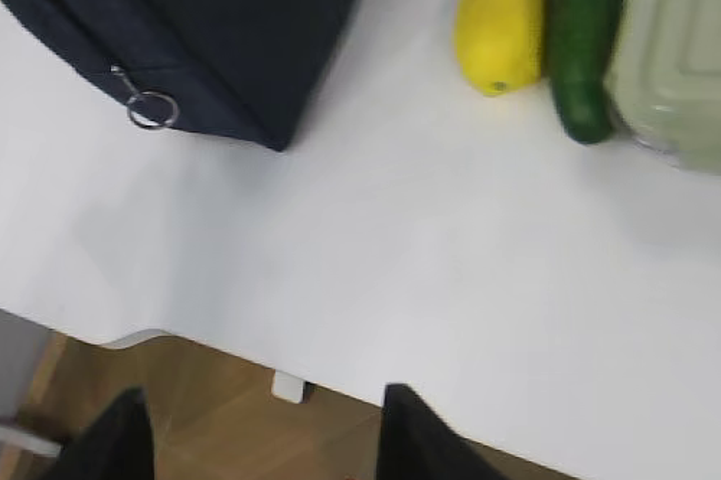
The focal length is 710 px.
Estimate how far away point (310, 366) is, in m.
0.390
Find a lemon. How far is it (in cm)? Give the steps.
Position in the image: (502, 7)
Edge pixels: (456, 29), (542, 32)
Span in pixels = sqrt((542 - 456)**2 + (32 - 29)**2) = 86 px
True span ~ 4.1 cm
Distance = focal length * true span / span in pixels = 710 * 4.1 / 86 = 33.8 cm
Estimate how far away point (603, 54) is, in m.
0.323
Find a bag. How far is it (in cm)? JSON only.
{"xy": [217, 51], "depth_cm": 37.8}
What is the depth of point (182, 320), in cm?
45.3
